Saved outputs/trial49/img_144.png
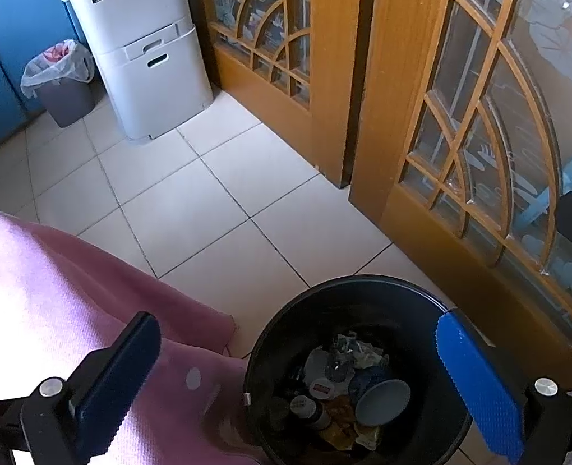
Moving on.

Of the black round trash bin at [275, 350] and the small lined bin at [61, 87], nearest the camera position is the black round trash bin.
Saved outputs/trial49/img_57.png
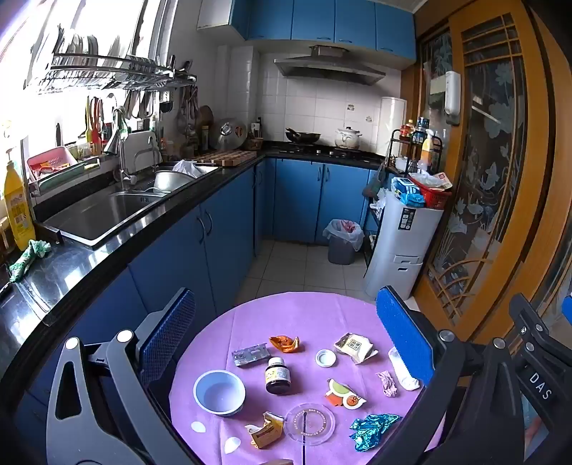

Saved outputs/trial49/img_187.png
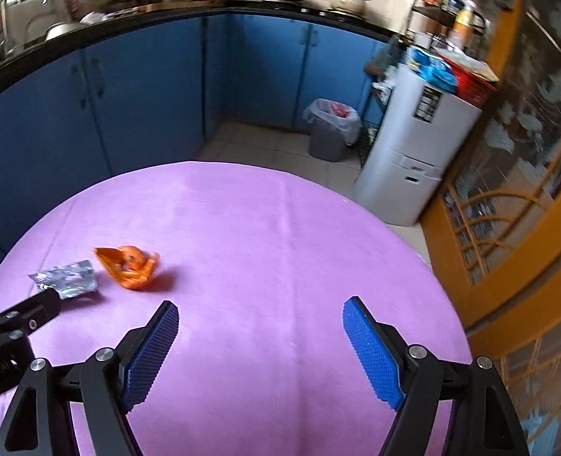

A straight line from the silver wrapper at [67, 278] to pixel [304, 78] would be 1.45 metres long.
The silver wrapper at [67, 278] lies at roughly 0.16 metres from the camera.
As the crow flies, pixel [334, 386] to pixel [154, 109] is 0.88 metres.
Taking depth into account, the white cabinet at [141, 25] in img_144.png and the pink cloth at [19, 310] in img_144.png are 0.90 metres apart.
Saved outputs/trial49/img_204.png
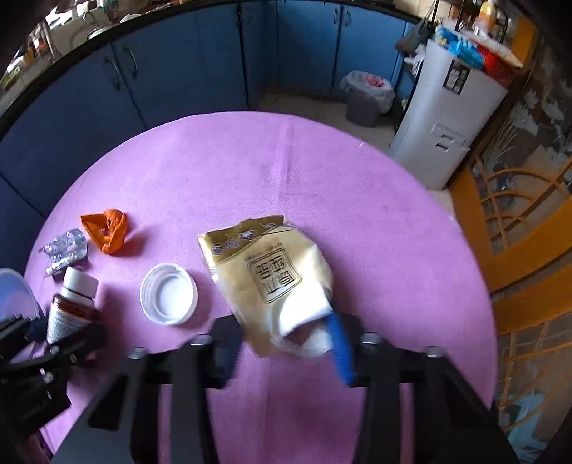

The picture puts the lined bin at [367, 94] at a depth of 0.92 metres.
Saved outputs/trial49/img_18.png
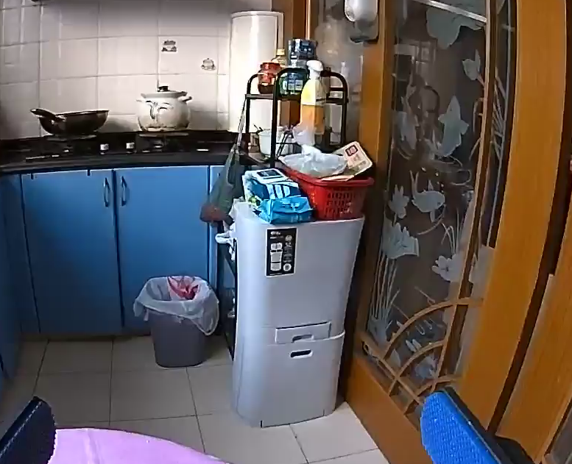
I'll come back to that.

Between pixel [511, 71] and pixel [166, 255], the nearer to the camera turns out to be pixel [511, 71].
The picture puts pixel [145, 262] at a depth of 1.71 metres.
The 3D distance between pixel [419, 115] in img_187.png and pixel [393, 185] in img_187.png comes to 0.34 metres.
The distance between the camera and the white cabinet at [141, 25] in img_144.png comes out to 0.78 metres.
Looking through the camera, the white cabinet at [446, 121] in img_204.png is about 0.59 metres away.
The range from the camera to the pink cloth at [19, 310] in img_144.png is 0.18 metres.
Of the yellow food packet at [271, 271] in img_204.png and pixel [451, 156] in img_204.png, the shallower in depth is the yellow food packet at [271, 271] in img_204.png.
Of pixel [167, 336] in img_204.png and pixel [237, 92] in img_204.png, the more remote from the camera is pixel [237, 92] in img_204.png.
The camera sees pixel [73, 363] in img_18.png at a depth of 1.58 metres.
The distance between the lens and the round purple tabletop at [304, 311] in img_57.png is 0.50 metres.
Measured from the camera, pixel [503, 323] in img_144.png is 0.62 metres away.
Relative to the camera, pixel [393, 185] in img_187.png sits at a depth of 1.01 metres.
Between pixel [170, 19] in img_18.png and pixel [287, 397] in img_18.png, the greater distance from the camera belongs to pixel [170, 19] in img_18.png.
